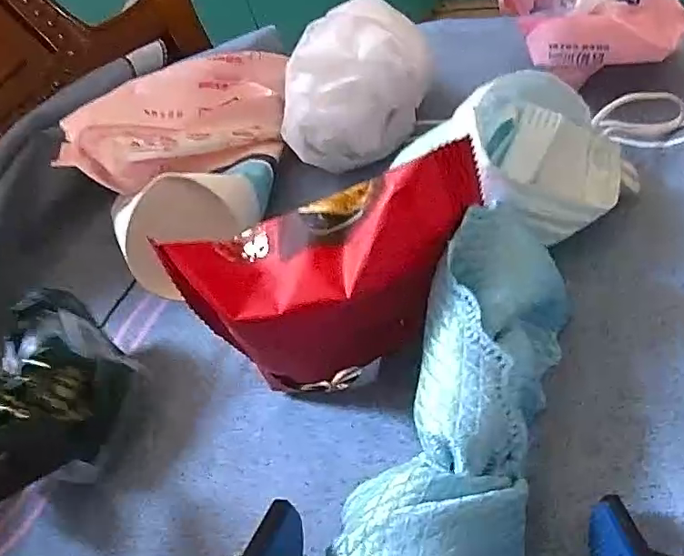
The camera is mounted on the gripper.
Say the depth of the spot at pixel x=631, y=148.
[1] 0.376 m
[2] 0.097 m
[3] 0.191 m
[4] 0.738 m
3
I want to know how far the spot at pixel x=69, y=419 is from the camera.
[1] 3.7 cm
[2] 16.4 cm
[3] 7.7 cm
2
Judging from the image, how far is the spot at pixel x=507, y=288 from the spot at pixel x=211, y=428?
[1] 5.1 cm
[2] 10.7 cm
2
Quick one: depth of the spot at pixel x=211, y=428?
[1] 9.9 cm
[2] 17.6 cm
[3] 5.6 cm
2
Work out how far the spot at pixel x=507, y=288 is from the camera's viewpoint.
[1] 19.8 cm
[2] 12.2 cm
2
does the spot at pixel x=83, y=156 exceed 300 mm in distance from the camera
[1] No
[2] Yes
1
